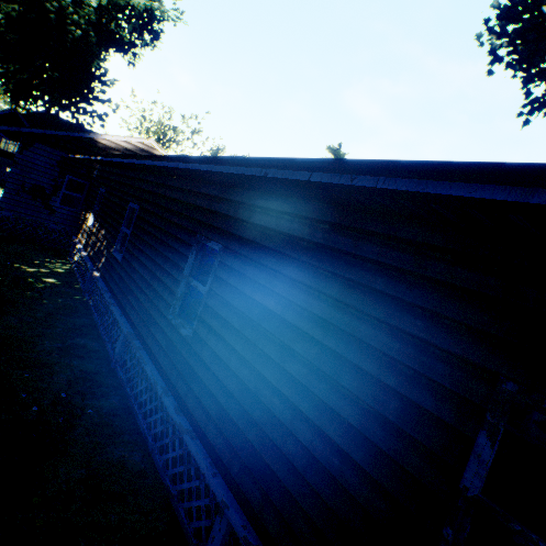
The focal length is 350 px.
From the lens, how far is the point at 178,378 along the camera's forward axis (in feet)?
18.5

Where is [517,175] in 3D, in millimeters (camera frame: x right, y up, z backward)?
(935, 376, -1325)

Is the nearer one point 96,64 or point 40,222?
point 40,222

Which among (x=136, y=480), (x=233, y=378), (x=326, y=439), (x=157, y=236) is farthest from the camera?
(x=157, y=236)

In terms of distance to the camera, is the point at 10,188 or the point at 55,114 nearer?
the point at 10,188

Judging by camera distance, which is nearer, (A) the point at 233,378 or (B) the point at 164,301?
(A) the point at 233,378

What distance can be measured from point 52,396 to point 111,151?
14319 mm

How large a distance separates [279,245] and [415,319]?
1999mm

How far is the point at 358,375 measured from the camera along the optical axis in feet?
10.4

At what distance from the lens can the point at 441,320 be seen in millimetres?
2725

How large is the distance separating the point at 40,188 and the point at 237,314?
16.0m

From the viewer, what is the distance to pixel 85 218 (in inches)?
593

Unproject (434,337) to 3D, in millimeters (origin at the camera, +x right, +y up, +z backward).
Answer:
(1230, -486, -2739)

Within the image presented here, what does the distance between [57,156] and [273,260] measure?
53.4 feet

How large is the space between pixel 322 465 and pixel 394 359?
3.92ft

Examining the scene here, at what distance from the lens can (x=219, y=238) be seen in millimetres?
5626

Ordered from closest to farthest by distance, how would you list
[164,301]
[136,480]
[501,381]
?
[501,381]
[136,480]
[164,301]

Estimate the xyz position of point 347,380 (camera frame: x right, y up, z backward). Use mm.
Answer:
(671, -958, -3257)

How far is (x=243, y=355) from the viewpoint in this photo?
177 inches

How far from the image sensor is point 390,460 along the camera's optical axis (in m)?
2.82

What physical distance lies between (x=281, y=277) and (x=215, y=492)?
99.8 inches

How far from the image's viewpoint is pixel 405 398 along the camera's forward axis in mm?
2822

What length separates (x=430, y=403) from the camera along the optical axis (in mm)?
2677
